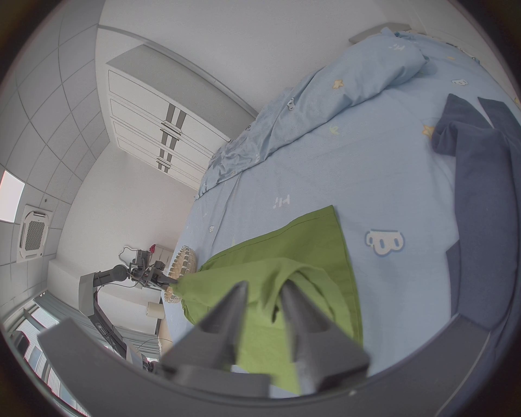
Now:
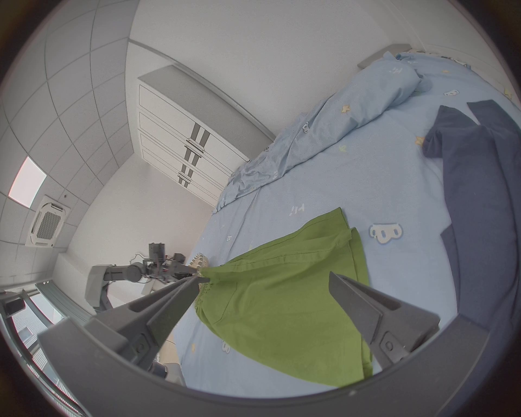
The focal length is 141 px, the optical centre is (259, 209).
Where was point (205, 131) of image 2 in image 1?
[181, 112]
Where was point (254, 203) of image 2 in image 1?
[236, 190]
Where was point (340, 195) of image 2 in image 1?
[331, 187]
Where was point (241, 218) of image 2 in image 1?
[222, 206]
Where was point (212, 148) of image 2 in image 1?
[190, 129]
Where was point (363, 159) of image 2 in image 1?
[359, 145]
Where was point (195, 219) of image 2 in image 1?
[180, 205]
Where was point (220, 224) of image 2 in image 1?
[203, 212]
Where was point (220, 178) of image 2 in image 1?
[200, 160]
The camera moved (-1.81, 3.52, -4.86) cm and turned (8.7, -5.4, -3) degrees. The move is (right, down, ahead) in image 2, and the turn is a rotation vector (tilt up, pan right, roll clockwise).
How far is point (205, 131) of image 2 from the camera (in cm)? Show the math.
Match in image 1: (181, 112)
Lens distortion: too large to triangulate
Depth by eye ≈ 120.0 cm
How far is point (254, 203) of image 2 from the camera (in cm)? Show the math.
Match in image 1: (236, 190)
Lens distortion: small
Without the rotation = (236, 190) rotated by (-8.7, 5.4, 3) degrees = (250, 211)
Shift in y = 211 - 203 = 8 px, too small to triangulate
Depth by eye ≈ 64.9 cm
